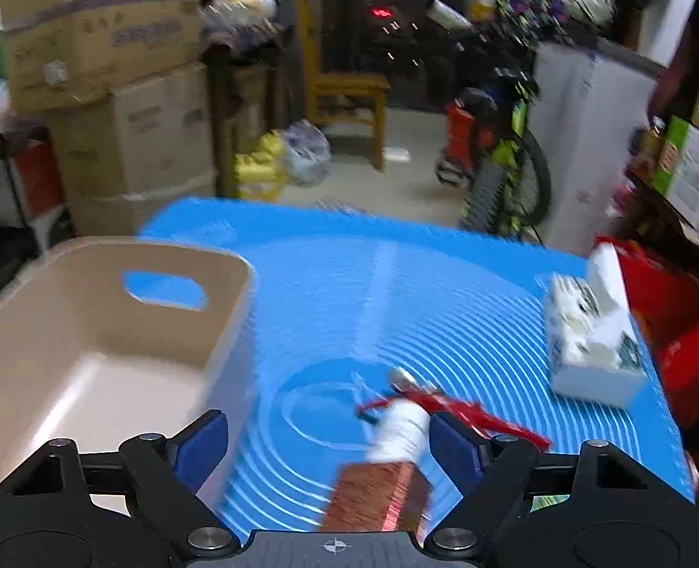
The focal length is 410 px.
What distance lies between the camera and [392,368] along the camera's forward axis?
0.38 metres

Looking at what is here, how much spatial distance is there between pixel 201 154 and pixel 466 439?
47.67 inches

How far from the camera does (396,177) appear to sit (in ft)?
6.41

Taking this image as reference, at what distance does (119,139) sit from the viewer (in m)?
0.79

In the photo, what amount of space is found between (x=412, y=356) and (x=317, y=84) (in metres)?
1.72

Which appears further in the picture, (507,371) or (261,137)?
(261,137)

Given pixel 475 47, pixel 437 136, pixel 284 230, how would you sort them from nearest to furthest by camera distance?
pixel 284 230 < pixel 475 47 < pixel 437 136

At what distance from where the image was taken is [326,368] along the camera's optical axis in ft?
1.23

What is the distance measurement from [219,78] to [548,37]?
107.5 cm

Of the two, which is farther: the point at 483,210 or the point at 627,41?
the point at 627,41

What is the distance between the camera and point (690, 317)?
82.2cm

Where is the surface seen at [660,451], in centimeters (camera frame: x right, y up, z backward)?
(30.6, -15.2, -29.6)

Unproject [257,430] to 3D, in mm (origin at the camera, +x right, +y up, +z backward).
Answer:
(-74, -117, -316)

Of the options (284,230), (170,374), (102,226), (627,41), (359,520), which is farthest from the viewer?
(627,41)

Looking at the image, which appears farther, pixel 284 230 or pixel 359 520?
pixel 284 230

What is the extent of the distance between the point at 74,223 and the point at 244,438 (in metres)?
0.98

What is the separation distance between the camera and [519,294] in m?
0.48

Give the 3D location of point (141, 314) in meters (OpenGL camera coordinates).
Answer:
(-0.188, -0.024, -0.344)

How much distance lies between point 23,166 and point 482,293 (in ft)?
3.50

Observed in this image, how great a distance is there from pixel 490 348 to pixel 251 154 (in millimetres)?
1416

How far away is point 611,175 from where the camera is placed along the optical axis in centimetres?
120.2

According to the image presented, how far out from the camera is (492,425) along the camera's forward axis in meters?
0.30

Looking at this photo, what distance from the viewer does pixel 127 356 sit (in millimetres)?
358
